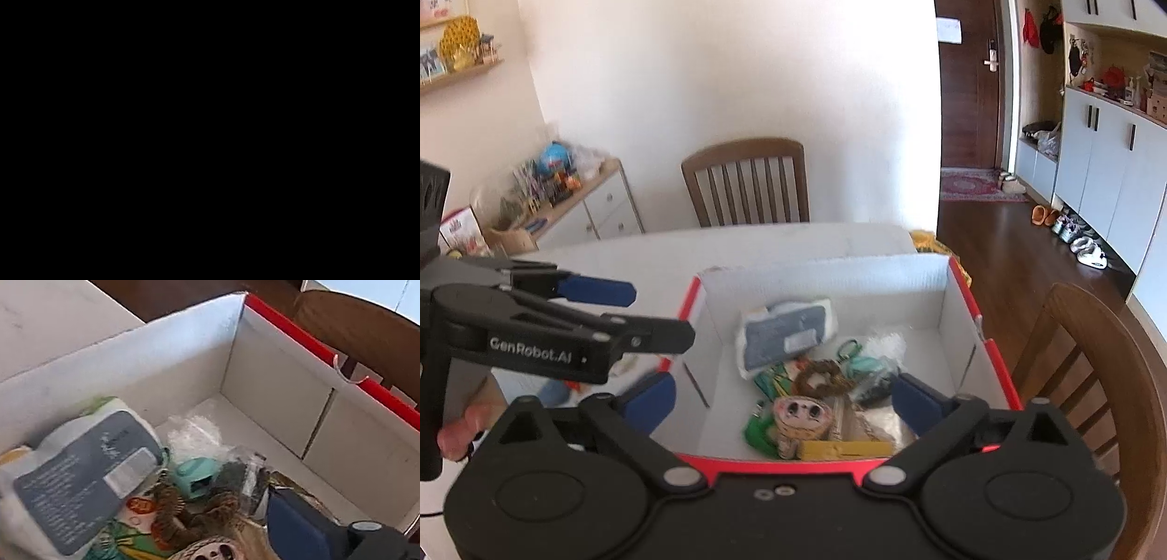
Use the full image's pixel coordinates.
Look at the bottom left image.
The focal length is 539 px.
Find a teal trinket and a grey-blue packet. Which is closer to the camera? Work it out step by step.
Teal trinket: at (196, 472), depth ~ 37.0 cm
Grey-blue packet: at (81, 487), depth ~ 32.0 cm
Depths: 32.0 < 37.0
Closer: grey-blue packet
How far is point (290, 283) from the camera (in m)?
2.221
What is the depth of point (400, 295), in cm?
177.6
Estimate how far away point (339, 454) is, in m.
0.392
